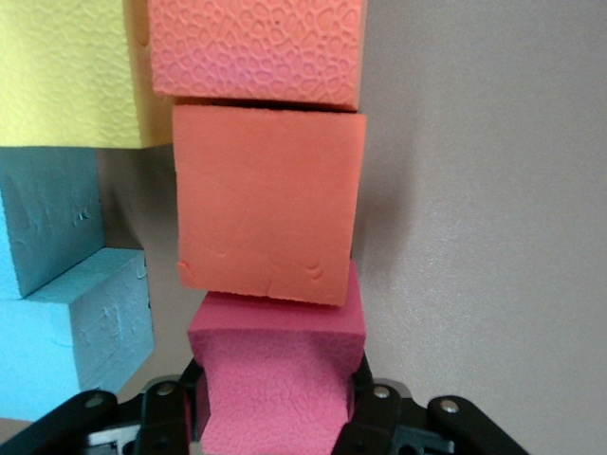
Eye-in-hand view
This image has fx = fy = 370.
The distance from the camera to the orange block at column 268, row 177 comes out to 4.3 in.
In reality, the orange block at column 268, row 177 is 2.2 in wide.
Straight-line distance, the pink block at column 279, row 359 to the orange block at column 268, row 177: 2.5 in.
